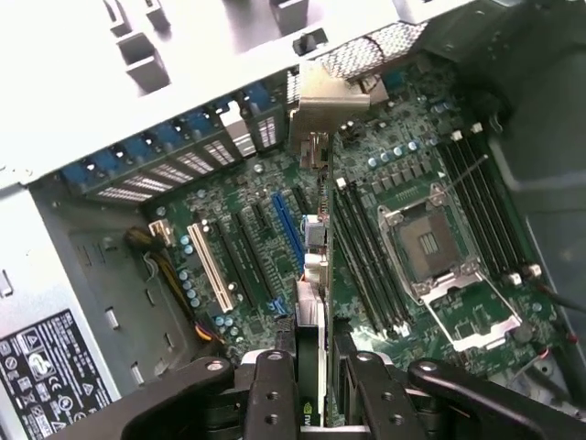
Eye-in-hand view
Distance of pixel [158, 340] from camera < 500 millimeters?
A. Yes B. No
A

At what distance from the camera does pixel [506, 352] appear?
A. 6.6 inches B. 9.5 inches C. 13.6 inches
C

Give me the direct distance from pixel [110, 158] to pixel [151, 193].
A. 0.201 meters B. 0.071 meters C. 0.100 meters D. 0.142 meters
C

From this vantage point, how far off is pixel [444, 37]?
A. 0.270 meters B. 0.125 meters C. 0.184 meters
A

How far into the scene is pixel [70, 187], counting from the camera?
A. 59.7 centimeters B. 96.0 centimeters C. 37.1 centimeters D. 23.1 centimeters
D

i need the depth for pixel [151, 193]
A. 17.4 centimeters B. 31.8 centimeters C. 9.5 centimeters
B

